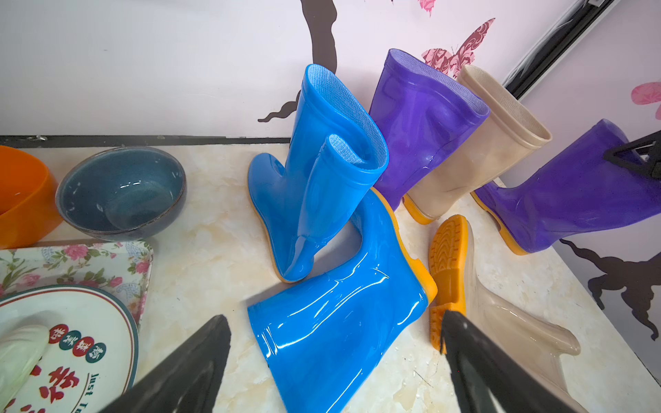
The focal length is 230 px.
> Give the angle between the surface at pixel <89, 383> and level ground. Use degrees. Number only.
2
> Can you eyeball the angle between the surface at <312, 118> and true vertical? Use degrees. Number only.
1
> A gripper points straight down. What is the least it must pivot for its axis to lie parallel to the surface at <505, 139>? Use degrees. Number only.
11
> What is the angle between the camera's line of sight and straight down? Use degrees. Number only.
36
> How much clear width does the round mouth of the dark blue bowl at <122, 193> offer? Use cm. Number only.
12.7
